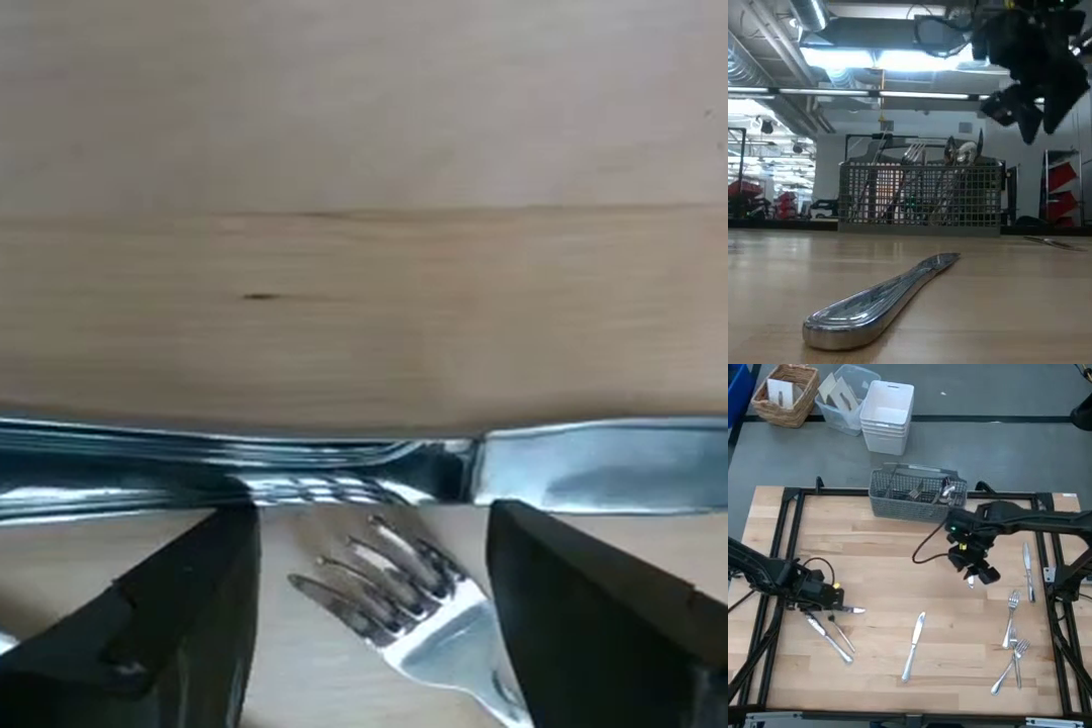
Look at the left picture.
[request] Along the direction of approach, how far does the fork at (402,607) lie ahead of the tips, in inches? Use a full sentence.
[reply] Along the gripper's pointing direction, the fork at (402,607) lies ahead of the fingertips by 0.2 in.
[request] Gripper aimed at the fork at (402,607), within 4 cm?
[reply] yes
